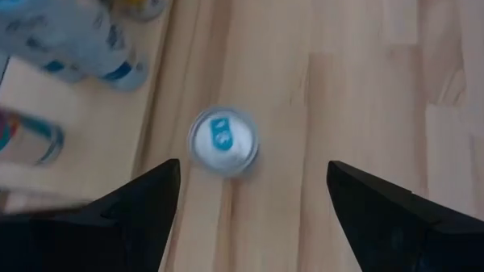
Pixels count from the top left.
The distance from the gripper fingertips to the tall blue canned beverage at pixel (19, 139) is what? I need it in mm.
Looks like 247 mm.
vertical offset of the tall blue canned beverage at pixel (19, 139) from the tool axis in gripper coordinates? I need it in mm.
It's 35 mm down in the gripper's frame.
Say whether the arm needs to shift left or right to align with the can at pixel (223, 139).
Confirmed: left.
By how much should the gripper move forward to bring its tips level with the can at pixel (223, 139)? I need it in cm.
About 7.8 cm, forward only.
